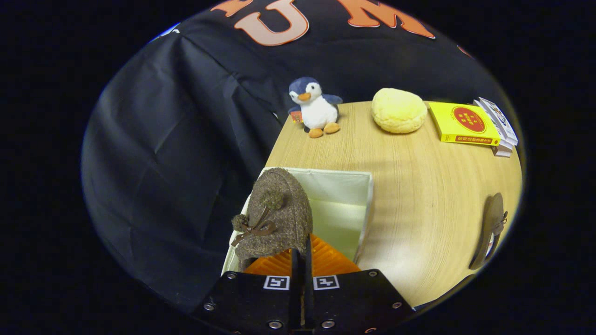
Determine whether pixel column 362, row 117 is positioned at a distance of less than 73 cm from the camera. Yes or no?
yes

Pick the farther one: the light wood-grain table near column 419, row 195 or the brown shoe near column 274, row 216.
the light wood-grain table

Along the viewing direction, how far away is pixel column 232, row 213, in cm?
71.3 cm

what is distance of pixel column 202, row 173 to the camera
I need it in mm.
609 mm

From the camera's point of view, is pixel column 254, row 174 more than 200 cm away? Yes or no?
no

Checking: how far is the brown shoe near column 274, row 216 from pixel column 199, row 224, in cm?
62.7 cm

